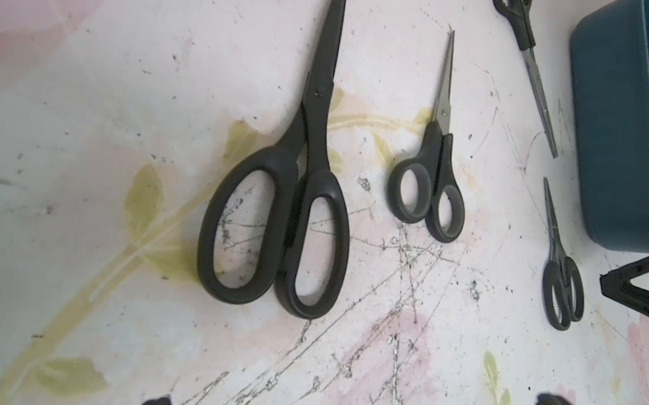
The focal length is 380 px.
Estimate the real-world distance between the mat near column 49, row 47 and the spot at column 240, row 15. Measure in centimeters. Estimated: 7.5 cm.
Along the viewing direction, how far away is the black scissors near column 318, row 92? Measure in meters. Close to 0.188 m.
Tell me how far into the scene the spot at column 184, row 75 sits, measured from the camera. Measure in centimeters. I'd say 16.3 cm.
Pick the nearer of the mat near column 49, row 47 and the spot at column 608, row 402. The mat near column 49, row 47, by the look of it.
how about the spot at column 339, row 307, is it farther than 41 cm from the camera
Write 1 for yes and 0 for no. 0
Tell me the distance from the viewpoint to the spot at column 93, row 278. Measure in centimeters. Maybe 13.9 cm.
